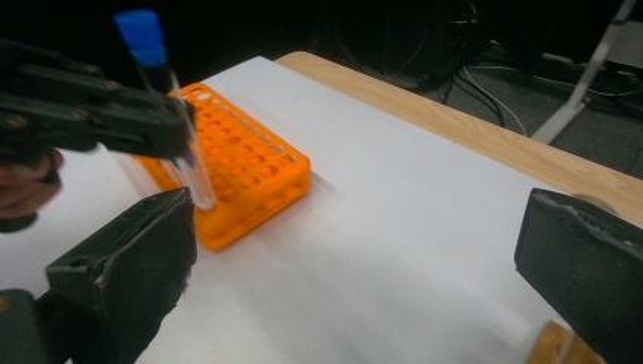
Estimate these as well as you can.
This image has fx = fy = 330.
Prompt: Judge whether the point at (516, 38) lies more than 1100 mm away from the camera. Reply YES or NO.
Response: YES

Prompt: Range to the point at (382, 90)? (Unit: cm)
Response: approx. 54.0 cm

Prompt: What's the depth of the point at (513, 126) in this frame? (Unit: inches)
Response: approx. 56.5 in

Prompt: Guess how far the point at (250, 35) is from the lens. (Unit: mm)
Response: approx. 1297 mm

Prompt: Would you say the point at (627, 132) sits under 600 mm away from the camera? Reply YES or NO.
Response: NO

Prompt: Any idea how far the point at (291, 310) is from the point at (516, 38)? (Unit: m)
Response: approx. 1.816 m

